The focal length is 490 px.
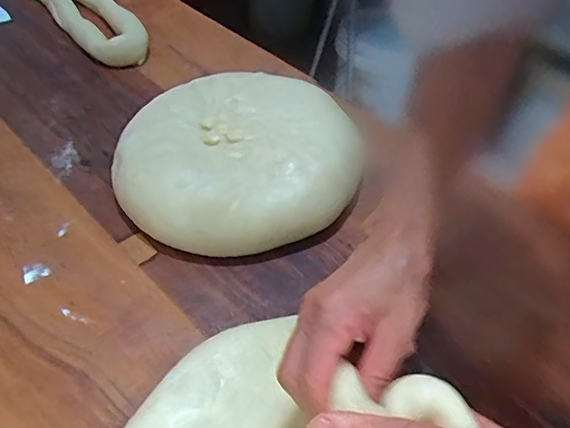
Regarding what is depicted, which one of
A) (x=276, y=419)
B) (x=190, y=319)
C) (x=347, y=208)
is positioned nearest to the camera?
(x=276, y=419)

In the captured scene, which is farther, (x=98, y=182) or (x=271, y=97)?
(x=271, y=97)

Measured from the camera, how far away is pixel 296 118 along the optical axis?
1.743ft

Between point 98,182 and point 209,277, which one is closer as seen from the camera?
point 209,277

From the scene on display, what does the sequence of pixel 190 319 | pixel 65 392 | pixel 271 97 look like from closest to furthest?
pixel 65 392, pixel 190 319, pixel 271 97

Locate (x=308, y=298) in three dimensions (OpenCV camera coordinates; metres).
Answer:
(0.013, 0.048, 0.279)

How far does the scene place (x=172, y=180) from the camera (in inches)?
17.64

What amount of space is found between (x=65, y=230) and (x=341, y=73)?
120.3cm

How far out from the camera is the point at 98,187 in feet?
1.610

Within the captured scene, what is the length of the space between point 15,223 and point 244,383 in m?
0.283

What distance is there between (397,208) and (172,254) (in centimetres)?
22.9

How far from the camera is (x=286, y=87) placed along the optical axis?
56.4 centimetres

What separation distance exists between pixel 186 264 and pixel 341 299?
21.2cm

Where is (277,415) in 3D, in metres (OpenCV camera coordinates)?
(-0.005, 0.131, 0.318)

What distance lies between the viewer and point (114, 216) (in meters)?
0.471

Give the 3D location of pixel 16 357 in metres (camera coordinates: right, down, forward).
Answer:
(-0.204, 0.109, 0.372)

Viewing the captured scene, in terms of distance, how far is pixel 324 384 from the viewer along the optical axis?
0.842 ft

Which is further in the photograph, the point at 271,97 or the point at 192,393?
the point at 271,97

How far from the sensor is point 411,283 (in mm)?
275

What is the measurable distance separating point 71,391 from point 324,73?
52.63 inches

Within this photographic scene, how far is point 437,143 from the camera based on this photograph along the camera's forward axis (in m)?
0.324

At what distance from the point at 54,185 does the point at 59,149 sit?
66 mm

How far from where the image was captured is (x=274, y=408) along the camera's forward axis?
1.057 ft
